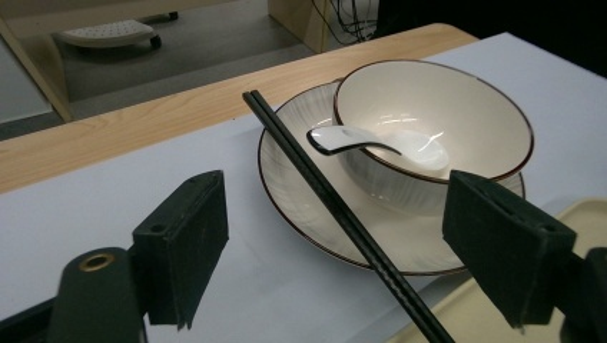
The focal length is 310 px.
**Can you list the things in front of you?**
I see a bowl, a spoon, a plate, a pair of chopsticks, part of a beige tray and a table with a white covering.

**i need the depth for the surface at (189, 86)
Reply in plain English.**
Along the camera's viewing axis, the surface at (189, 86) is 54.0 inches out.

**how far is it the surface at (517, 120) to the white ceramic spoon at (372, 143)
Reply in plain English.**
From the surface at (517, 120) to the white ceramic spoon at (372, 143) it is 3.9 inches.

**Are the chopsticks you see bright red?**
No, they're black.

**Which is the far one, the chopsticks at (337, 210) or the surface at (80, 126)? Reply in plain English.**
Looking at the chopsticks at (337, 210) and the surface at (80, 126), the one further back is the surface at (80, 126).

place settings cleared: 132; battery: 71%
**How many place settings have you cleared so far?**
132 place settings.

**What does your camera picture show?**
It shows a table set with a dark-rimmed bowl on a matching plate, with a spoon in the bowl and chopsticks lying across the plate, seen between my dark gripper fingers.

